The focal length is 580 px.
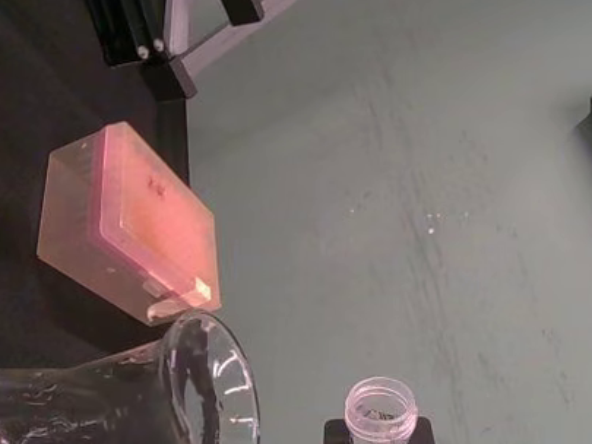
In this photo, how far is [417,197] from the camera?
87.0cm

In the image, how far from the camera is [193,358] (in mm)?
145

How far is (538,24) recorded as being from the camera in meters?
0.941

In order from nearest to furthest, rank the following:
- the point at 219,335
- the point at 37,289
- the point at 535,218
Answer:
1. the point at 219,335
2. the point at 37,289
3. the point at 535,218

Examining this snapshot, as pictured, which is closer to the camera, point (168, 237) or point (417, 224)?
point (168, 237)

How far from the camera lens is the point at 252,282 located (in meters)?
0.908

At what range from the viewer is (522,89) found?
89.2 cm

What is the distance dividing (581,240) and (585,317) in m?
0.111

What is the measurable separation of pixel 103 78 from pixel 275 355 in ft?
1.611

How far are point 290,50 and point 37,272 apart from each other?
891 millimetres

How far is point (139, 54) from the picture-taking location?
23.4 centimetres

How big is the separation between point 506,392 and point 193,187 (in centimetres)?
63.3

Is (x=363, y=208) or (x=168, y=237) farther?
(x=363, y=208)

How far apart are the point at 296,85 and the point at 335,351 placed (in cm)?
51.9

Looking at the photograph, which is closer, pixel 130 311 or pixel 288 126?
pixel 130 311

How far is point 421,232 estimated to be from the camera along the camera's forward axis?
33.06 inches

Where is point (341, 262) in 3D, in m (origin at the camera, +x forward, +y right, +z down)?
(0.866, 0.069, 0.061)

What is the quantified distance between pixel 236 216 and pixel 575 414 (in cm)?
59.4

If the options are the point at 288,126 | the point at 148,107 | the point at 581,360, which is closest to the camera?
the point at 148,107

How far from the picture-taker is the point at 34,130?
37.0 cm

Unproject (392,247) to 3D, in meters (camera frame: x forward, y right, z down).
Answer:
(0.846, 0.144, 0.038)

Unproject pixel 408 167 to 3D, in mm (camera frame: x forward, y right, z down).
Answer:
(901, 179, -87)

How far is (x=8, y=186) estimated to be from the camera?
332 millimetres
